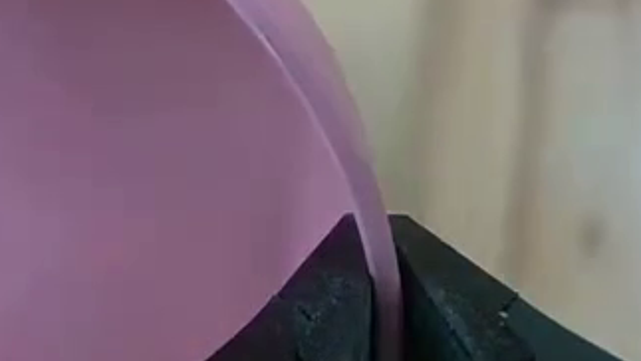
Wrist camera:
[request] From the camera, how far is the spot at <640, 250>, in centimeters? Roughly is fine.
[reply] 37
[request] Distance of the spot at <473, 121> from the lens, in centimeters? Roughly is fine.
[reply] 41
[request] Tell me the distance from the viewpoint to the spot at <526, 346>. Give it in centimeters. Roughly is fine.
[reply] 6
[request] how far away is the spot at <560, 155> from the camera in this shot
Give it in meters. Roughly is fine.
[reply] 0.39
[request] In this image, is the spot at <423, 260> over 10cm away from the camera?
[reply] Nope.
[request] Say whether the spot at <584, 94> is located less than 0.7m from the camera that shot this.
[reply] Yep.
